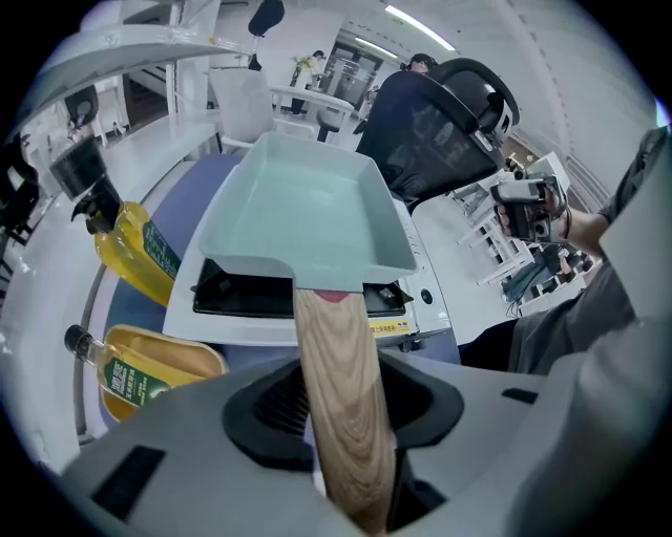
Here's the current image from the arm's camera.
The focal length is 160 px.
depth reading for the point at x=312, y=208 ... 0.16m
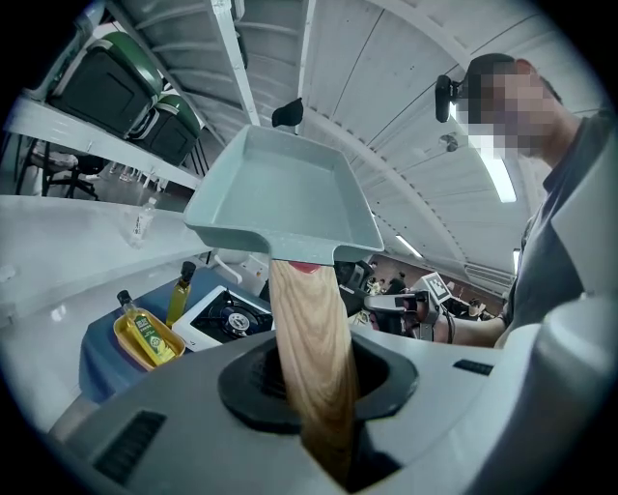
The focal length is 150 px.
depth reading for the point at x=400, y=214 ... 3.27m
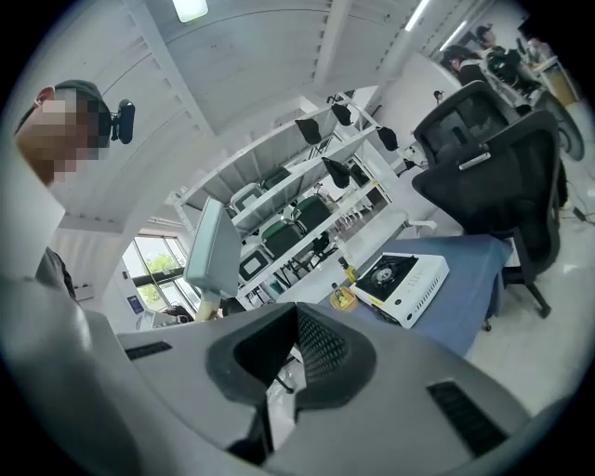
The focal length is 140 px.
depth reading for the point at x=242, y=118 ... 1.49m
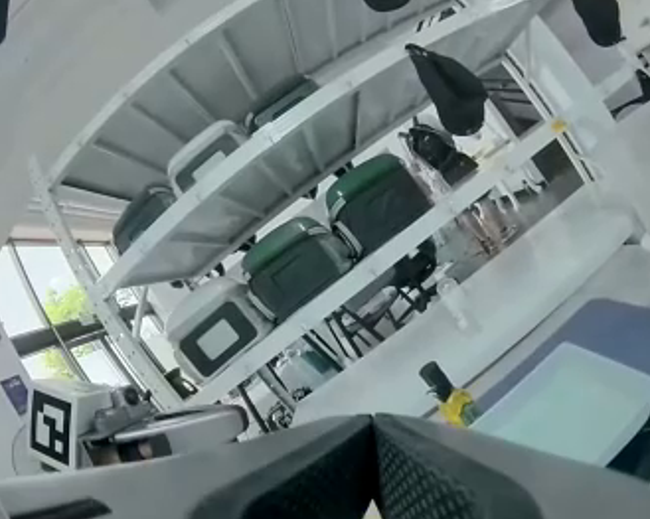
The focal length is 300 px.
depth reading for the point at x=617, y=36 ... 0.61m
